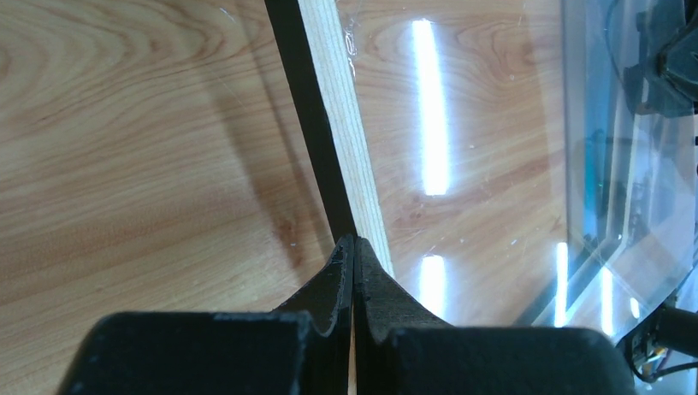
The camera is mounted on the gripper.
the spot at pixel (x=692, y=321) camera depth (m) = 0.511
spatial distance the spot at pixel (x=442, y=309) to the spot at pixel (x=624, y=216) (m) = 0.332
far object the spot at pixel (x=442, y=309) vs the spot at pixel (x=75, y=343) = spot at pixel (x=442, y=309)
